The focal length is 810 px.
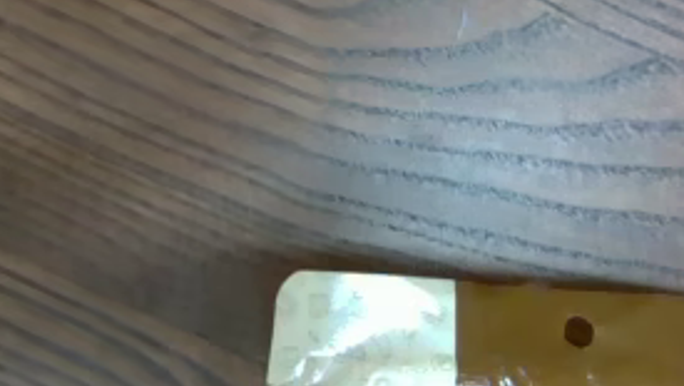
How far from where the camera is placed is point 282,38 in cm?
22.9

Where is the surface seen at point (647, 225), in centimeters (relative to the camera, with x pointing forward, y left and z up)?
(24.5, -8.3, -1.0)

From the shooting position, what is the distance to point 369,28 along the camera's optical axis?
0.763 ft

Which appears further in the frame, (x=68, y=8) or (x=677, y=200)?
(x=677, y=200)

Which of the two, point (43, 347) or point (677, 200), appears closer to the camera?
point (43, 347)

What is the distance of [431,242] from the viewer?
0.781 ft

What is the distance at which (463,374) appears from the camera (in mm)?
199

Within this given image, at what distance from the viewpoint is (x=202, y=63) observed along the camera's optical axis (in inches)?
8.94

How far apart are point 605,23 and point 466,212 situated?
0.063 m

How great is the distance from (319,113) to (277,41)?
23 millimetres

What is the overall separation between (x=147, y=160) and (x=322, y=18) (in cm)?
6.2

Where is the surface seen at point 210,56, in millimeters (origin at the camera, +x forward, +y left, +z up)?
(227, 37, 38)

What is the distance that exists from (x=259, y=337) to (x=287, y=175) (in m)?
0.047

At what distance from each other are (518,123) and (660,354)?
0.070 metres

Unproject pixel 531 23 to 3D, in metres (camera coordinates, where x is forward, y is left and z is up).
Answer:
(0.238, -0.050, 0.046)

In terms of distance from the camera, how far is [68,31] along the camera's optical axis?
0.727ft

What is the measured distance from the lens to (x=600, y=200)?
0.243 m

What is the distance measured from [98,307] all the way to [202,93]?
0.069m

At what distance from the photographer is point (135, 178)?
0.743 ft

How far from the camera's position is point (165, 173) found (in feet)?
0.746
